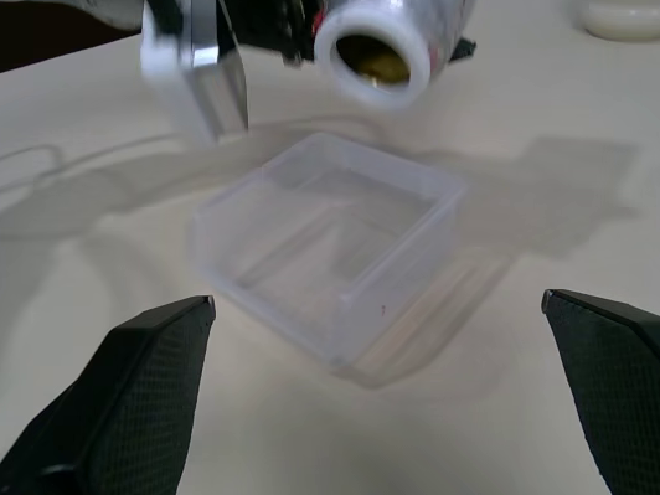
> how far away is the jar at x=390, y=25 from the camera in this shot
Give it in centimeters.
15.6 cm
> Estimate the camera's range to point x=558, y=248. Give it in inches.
10.3 in
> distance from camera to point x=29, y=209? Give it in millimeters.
368 mm
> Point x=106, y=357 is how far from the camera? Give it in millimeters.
70 mm
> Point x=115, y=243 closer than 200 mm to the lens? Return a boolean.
false
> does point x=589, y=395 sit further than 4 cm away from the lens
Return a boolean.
true
